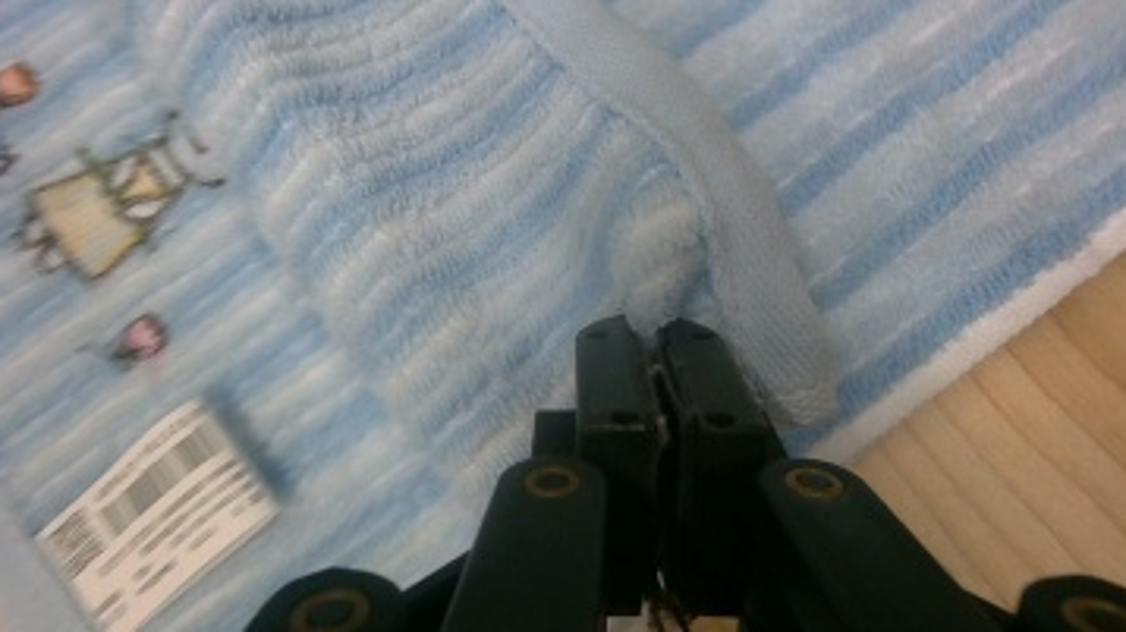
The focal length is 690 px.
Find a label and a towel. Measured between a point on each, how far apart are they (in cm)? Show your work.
Label: at (161, 520), depth ≈ 11.3 cm
Towel: at (385, 143), depth ≈ 12.8 cm
Difference in the image plane ≈ 7.5 cm
Depth difference = 12.8 - 11.3 = 1.5 cm
Total distance = √(difference in the image plane² + depth difference²) = √(7.5² + 1.5²) = 7.6 cm
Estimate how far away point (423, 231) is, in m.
0.12
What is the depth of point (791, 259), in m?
0.12
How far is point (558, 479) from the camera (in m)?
0.07
